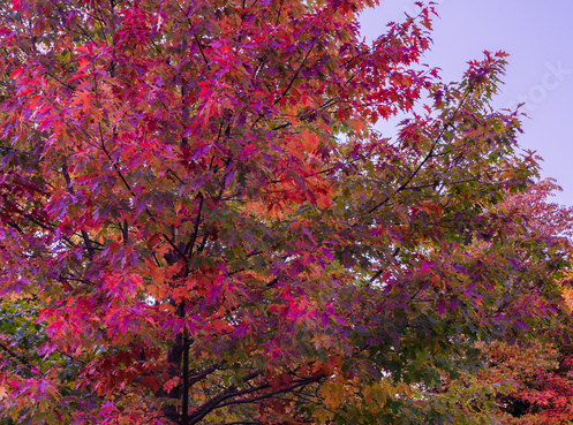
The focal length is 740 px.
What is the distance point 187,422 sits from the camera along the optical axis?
9521 millimetres

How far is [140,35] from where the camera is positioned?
8.92 metres

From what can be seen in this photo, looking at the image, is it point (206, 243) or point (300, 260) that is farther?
point (206, 243)

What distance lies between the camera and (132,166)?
710 cm

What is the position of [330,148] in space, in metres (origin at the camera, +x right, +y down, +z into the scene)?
(0.55, -0.79, 8.99)

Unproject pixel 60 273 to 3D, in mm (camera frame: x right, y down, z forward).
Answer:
(-2522, 688, 8682)

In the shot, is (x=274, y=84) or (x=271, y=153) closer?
(x=271, y=153)

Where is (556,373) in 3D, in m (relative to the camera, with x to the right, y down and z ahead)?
(9.86, 5.92, 26.02)

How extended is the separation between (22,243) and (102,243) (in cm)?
166

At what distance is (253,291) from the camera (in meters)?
7.82

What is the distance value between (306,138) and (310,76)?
1403 millimetres

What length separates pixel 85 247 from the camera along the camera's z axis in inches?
367

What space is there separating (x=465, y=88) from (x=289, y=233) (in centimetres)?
304

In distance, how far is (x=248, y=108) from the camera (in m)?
7.80

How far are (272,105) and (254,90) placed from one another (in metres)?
0.52

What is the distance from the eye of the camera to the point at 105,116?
25.9 feet

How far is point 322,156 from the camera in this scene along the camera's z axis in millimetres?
8919

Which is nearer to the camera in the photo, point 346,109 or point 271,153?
point 271,153

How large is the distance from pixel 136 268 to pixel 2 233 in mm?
1641

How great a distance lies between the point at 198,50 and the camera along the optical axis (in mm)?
9180

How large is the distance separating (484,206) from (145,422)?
5188mm
